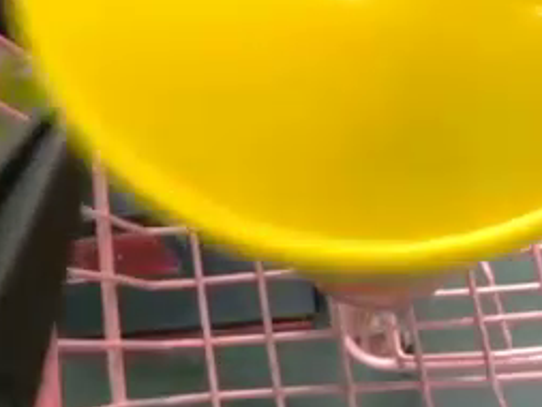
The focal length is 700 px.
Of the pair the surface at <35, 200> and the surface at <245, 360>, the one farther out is the surface at <245, 360>.
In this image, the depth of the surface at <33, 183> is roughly 10.0 centimeters.
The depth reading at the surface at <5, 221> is 9.4 centimeters.
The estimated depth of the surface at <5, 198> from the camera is 9.8 centimeters.
